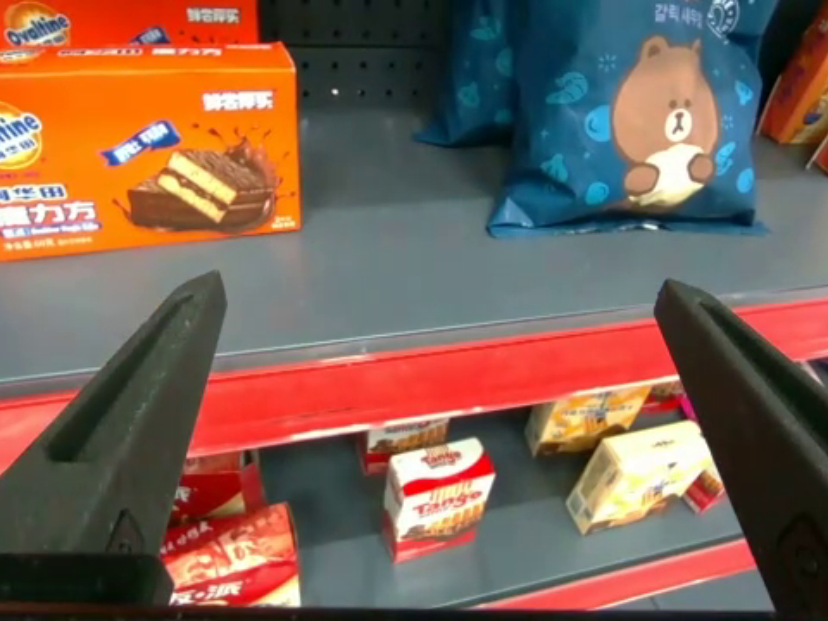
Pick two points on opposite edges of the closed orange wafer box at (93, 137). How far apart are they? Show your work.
Real size ≈ 11.1 cm
Endpoints: (93, 48), (94, 250)
Size in pixels = √((94 - 93)² + (250 - 48)²) = 202 px
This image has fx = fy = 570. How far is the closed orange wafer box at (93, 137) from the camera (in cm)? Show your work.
Distance from the camera = focal length × real size / size in pixels = 570 × 11.1 / 202 = 31.3 cm
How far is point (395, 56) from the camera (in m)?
0.506
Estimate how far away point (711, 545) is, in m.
0.705
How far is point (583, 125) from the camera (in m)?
0.351
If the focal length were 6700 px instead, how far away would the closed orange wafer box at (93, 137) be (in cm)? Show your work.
Distance from the camera = focal length × real size / size in pixels = 6700 × 11.1 / 202 = 368.2 cm
